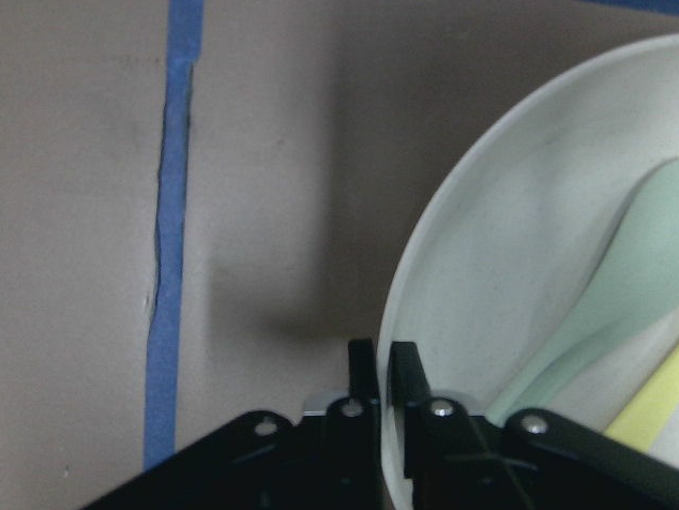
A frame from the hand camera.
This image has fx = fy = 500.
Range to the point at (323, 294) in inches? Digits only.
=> 7.1
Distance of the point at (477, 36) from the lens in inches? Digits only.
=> 6.6
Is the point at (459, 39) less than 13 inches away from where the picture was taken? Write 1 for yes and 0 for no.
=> 1
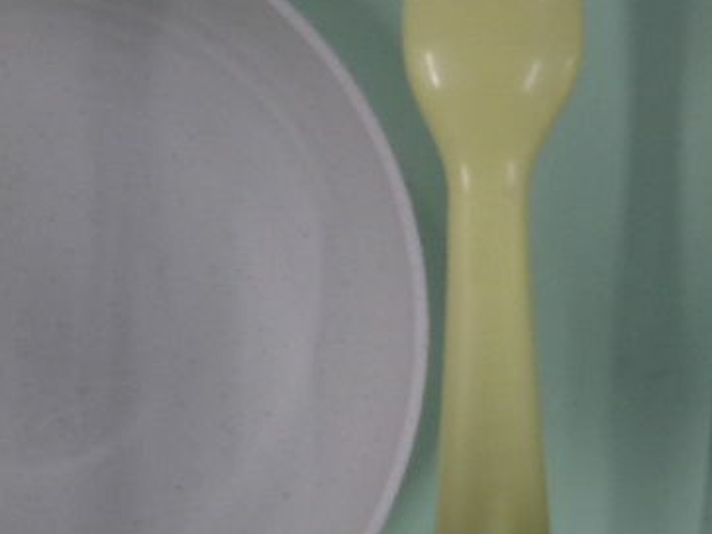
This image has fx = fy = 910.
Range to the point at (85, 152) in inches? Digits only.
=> 9.0
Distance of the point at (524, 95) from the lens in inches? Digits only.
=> 6.5
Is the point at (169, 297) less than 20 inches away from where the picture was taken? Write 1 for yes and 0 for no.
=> 1
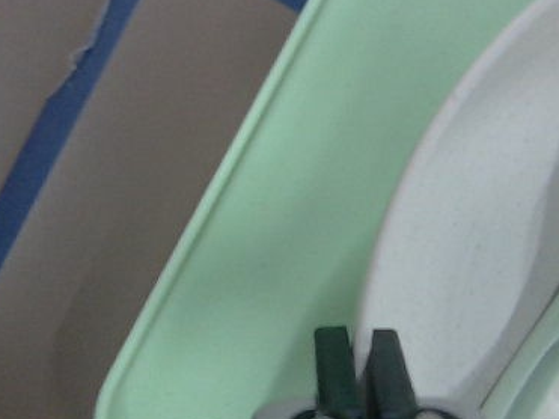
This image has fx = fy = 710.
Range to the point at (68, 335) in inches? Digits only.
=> 8.3
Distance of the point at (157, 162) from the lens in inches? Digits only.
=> 8.1
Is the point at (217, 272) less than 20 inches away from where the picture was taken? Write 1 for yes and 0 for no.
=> 1
